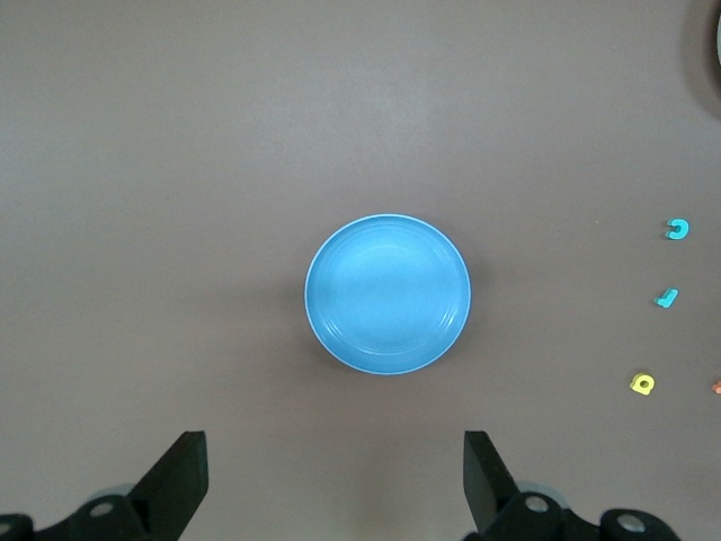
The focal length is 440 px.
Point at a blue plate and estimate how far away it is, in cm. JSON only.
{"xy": [386, 282], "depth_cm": 53.4}
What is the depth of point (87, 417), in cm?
58.1
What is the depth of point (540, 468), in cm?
59.2
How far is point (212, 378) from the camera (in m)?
0.569
